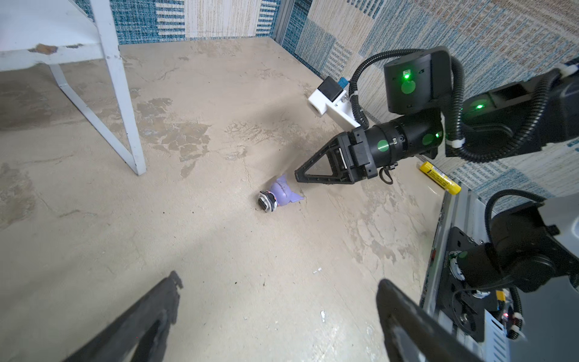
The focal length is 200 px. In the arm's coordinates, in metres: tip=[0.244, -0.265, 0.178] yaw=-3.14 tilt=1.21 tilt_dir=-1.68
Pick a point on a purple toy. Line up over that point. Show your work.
Purple toy: at (278, 195)
Spot straight below the gripper: (228, 334)
Offset right in the picture: about 0.045 m
Offset up in the picture: about 0.155 m
Picture right, in the arm's axes = (cos(yaw), sin(yaw)) = (cos(-3.14), sin(-3.14)) = (-1.000, -0.002)
Picture up, in the arm's axes = (-sin(yaw), cos(yaw)) = (0.002, -1.000)
Move = offset right * picture right + offset up * picture up = 0.045 * (-1.000, -0.002) + 0.155 * (0.002, -1.000) = (-0.045, -0.155) m
New position = tip + move = (0.244, -0.265) + (-0.045, -0.155) = (0.199, -0.420) m
Distance to move = sqrt((-0.045)^2 + (-0.155)^2) = 0.161 m
Lined up already (within 0.02 m)? 0.161 >= 0.02, so no
